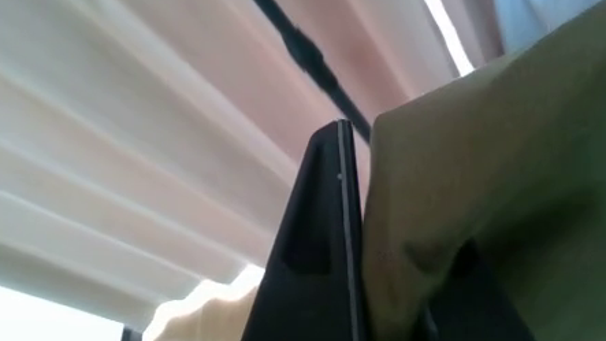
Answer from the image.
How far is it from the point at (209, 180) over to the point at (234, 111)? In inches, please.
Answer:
about 8.7 inches
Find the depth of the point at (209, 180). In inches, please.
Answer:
about 37.9 inches
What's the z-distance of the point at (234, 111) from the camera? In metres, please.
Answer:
about 0.796 metres
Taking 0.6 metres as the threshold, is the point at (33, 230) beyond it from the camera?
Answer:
yes
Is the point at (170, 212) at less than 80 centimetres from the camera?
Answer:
no
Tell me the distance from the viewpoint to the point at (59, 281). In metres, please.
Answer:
about 1.444 metres
